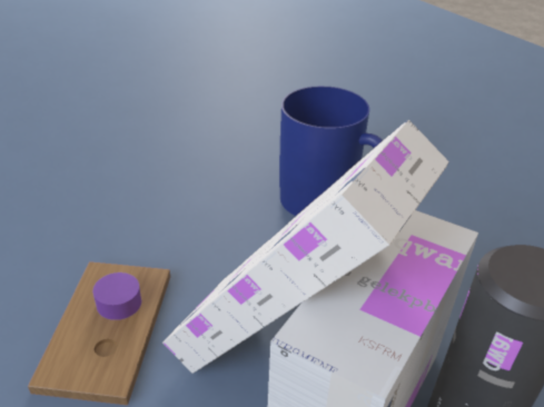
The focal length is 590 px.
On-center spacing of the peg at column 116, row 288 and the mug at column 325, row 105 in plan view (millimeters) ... 216 mm
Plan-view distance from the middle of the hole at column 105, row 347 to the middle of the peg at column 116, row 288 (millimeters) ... 42 mm
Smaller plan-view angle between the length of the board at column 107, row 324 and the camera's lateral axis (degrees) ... 84 deg
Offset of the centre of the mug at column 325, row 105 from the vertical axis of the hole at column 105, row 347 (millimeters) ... 248 mm
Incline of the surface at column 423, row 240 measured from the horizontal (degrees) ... 0 deg
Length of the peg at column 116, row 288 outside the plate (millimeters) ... 16 mm
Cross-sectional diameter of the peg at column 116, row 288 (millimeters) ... 33 mm
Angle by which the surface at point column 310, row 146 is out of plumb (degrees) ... 0 deg
